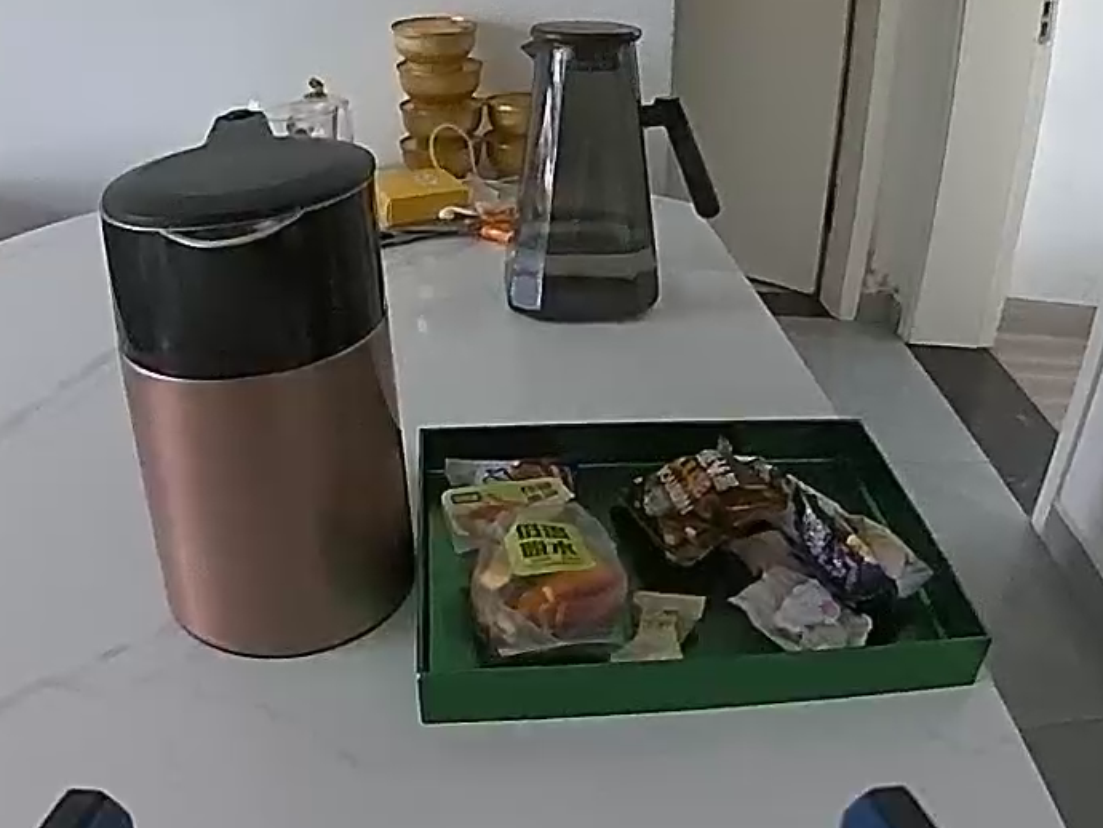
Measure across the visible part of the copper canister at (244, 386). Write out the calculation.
Actual size ≈ 12.8 cm
Opposite edges: (129, 399), (393, 371)
Size in the image = √((393 - 129)² + (399 - 371)²) = 265 px
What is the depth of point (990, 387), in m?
2.348
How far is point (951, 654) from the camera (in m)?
0.473
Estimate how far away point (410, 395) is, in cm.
73.2
